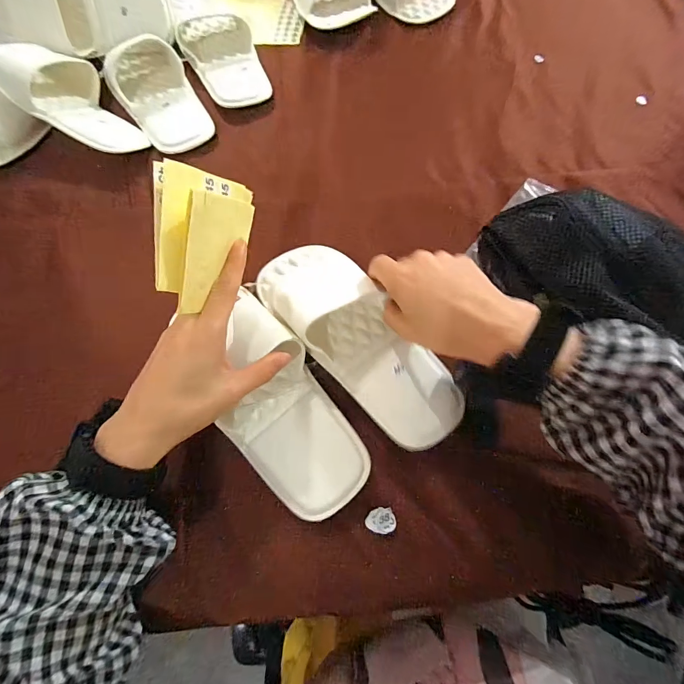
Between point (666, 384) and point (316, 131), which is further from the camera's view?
point (316, 131)

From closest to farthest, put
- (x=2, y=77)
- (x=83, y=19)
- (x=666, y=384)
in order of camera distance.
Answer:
(x=666, y=384) < (x=2, y=77) < (x=83, y=19)

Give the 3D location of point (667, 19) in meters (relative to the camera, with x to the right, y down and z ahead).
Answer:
(0.490, -0.486, 0.561)

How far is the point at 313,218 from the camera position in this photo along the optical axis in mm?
442

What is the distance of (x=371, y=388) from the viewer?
32.5cm

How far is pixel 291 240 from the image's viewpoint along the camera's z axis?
42.1cm

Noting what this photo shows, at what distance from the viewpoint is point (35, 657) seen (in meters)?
0.227

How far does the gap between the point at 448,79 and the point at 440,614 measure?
648 mm

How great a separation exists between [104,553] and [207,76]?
0.566 meters

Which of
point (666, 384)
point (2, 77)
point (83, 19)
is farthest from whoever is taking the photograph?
point (83, 19)

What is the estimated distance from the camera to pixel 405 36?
556mm

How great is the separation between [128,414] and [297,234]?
262 millimetres

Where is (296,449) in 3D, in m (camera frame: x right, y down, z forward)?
(-0.038, 0.089, 0.309)

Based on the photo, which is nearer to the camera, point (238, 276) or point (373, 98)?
point (238, 276)

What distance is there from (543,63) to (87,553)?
74.8cm

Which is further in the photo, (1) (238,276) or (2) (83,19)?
(2) (83,19)

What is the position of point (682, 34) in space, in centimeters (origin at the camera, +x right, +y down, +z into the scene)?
(50.1, -45.3, 54.8)

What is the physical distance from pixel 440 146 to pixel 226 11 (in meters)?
0.405

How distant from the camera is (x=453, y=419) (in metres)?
0.315

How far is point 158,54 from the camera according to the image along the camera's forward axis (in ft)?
1.774

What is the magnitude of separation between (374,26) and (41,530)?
71.7cm

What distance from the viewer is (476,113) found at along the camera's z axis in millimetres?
491

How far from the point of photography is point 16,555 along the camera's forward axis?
24.2cm
